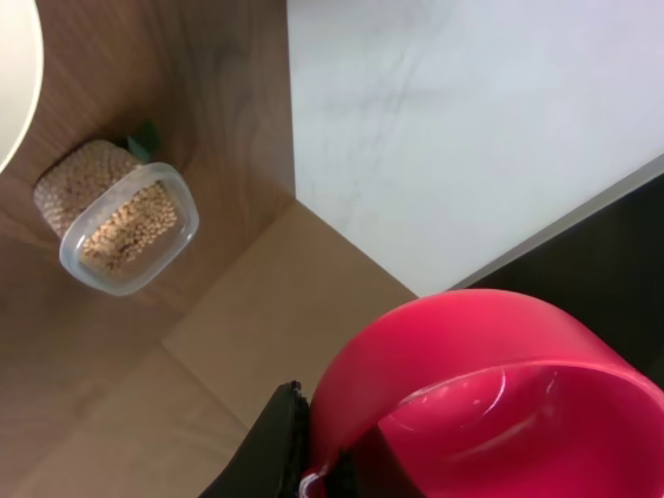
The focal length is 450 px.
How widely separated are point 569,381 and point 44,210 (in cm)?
38.9

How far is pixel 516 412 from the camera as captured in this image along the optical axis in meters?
0.101

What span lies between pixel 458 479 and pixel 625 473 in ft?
0.111

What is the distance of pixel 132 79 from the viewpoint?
0.370 m

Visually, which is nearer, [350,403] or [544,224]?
[350,403]

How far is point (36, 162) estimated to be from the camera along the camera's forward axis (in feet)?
1.129

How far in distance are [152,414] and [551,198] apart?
2.510 ft

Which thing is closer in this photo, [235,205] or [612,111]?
[612,111]

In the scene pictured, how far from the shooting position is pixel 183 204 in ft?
1.452

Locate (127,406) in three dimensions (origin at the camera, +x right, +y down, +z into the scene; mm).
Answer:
(-385, 296, 832)

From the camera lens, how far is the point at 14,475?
0.762m

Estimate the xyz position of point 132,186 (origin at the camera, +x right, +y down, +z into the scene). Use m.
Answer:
(-0.154, -0.049, 0.342)

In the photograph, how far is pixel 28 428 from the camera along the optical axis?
672 mm

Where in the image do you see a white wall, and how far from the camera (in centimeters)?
(497,111), 39.7 centimeters

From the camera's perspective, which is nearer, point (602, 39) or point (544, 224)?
point (602, 39)

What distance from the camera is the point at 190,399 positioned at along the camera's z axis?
0.841 m

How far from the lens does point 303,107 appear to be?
2.080 feet

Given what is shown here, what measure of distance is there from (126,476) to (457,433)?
890 mm
